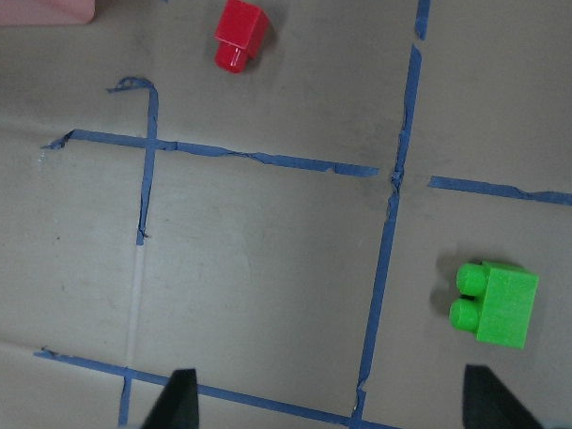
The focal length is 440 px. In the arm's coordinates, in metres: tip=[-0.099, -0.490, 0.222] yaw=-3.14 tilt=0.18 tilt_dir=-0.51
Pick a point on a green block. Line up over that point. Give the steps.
Green block: pixel (497, 313)
Spot straight below the gripper: (352, 274)
Gap right in the picture ≈ 0.118 m
Gap up in the picture ≈ -0.025 m
Picture right, in the arm's axes = (cos(yaw), sin(yaw)) = (cos(-3.14), sin(-3.14)) = (-1.000, -0.002)
Picture up, in the arm's axes = (-sin(yaw), cos(yaw)) = (0.002, -1.000)
Move = gap right × picture right + gap up × picture up = 0.118 × (-1.000, -0.002) + (-0.025) × (0.002, -1.000) = (-0.118, 0.025) m
Goal = tip + move = (-0.099, -0.490) + (-0.118, 0.025) = (-0.217, -0.465) m
Length of the move = √((-0.118)² + 0.025²) = 0.121 m
Already lined up (within 0.02 m)? 0.121 ≥ 0.02, so no
